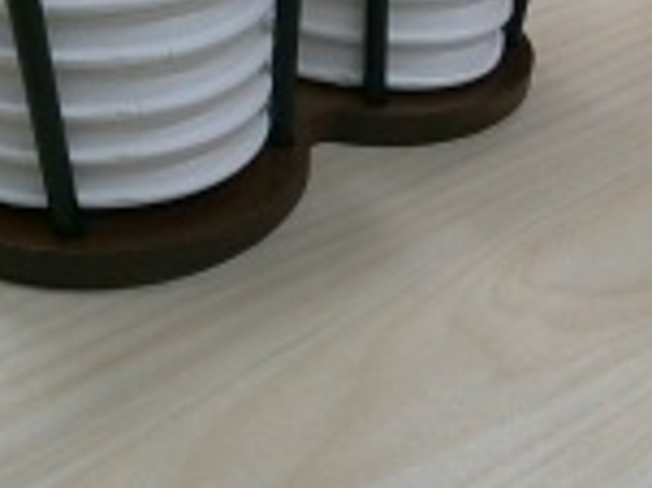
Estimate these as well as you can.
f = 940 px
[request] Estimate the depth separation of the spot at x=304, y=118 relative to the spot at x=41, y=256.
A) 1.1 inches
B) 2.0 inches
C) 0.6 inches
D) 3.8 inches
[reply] B)
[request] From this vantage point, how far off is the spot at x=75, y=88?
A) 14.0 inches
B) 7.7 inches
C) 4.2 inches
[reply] B)
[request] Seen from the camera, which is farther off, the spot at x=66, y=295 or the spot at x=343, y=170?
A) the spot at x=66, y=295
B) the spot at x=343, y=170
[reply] B)
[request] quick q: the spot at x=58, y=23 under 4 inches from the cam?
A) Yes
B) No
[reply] B)
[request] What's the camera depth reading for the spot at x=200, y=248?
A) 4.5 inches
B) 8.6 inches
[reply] B)
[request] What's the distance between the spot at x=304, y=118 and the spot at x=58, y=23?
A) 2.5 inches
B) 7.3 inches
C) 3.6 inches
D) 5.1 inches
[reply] C)
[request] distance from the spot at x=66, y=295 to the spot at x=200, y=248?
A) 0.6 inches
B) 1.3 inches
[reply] B)
